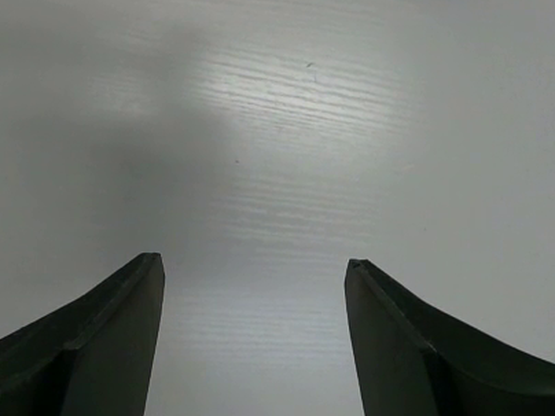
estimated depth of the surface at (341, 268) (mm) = 315
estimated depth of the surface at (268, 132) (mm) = 289
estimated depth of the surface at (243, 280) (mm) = 305
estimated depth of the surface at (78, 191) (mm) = 277
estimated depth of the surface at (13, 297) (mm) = 283
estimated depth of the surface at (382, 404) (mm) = 108
